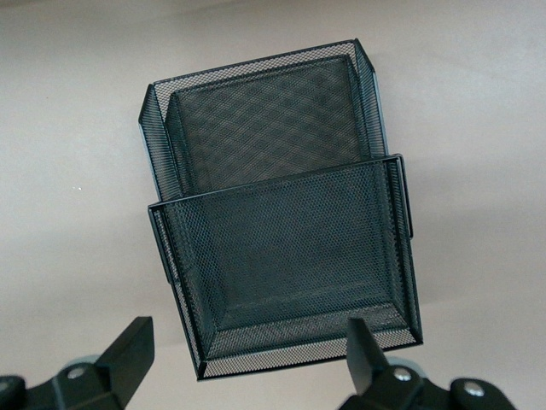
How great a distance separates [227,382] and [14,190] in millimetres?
437

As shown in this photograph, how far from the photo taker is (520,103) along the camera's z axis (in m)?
0.438

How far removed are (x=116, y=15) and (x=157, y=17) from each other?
0.182 ft

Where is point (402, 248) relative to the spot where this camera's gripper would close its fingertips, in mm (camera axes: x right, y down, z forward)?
(145, -15, 183)

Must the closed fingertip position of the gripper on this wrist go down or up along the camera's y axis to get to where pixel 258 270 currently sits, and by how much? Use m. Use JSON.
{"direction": "down", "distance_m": 0.035}

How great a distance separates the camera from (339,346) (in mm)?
361

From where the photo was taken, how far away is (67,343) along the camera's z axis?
20.62 inches

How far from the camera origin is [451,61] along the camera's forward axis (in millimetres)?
432

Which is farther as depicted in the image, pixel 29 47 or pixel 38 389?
pixel 29 47

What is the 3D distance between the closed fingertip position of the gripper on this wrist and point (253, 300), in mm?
341

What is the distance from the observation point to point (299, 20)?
43.0 cm

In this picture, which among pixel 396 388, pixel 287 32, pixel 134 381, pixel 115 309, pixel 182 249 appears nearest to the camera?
pixel 396 388

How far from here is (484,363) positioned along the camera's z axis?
1.655ft

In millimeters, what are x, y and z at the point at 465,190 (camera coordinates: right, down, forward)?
(267, -22, 460)

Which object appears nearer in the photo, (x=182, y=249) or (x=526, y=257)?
(x=182, y=249)

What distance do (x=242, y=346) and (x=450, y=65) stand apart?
0.447m

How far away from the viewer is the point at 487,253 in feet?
1.556

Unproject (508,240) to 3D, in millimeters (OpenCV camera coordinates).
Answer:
(336, 49, 470)

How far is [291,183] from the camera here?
1.522ft

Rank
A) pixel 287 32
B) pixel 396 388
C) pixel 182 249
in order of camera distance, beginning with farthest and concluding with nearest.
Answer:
pixel 287 32 > pixel 182 249 > pixel 396 388

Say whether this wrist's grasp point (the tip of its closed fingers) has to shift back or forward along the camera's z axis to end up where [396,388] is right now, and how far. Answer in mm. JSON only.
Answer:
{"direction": "back", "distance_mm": 65}

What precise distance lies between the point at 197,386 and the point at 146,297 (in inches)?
6.65

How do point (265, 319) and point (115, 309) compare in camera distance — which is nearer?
point (265, 319)

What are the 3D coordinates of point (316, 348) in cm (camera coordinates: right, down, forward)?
(4.5, 15.7, 36.5)

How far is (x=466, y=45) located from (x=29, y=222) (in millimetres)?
665

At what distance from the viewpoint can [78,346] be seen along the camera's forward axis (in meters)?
0.524

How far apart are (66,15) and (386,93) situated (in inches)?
17.38
